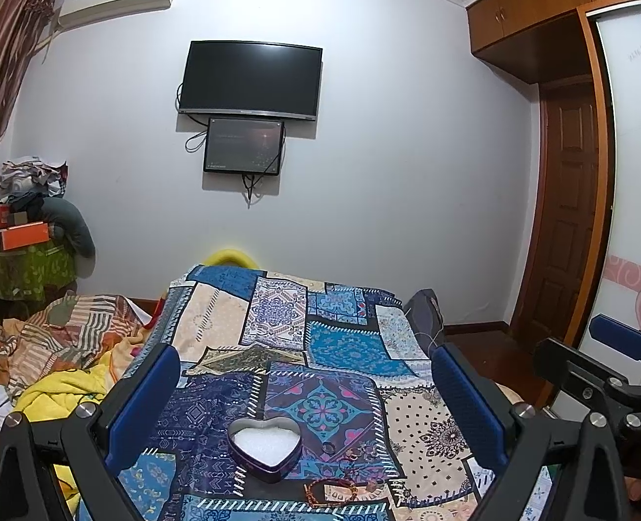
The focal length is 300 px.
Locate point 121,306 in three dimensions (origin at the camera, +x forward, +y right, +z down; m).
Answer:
(0.940, -0.739, 0.173)

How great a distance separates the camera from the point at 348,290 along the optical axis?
40.54 inches

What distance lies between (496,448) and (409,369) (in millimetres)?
691

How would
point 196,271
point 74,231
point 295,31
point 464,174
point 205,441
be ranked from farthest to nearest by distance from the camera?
point 464,174 → point 295,31 → point 74,231 → point 196,271 → point 205,441

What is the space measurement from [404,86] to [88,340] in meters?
1.988

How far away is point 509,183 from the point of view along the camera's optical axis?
184.3 cm

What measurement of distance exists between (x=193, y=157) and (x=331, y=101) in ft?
2.643

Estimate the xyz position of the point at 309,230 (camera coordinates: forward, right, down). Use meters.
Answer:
(1.657, -0.058, -0.166)

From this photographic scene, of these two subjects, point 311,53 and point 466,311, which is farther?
point 466,311

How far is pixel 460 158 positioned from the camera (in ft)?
5.645

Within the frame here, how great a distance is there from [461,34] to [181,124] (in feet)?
6.417

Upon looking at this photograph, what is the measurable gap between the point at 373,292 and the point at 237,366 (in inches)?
24.04

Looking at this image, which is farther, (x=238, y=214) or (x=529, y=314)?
(x=529, y=314)

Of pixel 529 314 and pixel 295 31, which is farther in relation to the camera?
pixel 529 314

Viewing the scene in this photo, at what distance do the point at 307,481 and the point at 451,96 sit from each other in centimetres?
205.6

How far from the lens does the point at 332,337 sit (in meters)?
0.821

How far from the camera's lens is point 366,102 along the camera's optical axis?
1.533 metres

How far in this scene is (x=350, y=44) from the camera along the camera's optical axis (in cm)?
142.7

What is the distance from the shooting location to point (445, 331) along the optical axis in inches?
79.30

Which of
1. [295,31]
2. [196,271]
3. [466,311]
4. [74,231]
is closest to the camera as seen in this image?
[196,271]

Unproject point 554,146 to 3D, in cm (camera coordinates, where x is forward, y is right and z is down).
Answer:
(158.6, 171.5, -82.1)

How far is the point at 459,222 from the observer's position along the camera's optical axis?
1829 mm

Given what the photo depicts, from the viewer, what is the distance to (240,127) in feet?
4.527
